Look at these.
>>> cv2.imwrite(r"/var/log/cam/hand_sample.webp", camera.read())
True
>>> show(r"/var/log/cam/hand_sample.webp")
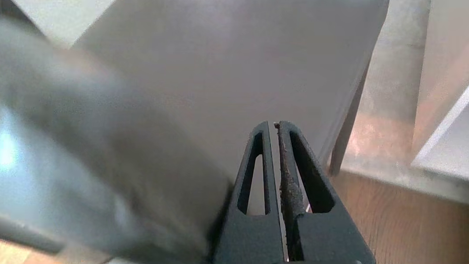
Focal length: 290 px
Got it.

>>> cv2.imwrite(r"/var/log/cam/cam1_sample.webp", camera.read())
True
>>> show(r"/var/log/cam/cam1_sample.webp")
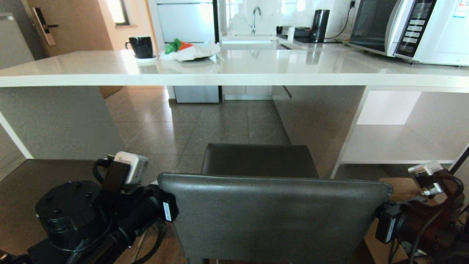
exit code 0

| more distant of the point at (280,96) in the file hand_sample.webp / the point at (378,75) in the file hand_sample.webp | The point at (378,75) in the file hand_sample.webp. |
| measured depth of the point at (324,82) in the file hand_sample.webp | 29.5 centimetres. |
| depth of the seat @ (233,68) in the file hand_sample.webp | 33.3 centimetres. |
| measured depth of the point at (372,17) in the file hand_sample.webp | 33.6 centimetres. |
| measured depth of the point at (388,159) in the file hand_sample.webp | 79.8 centimetres. |
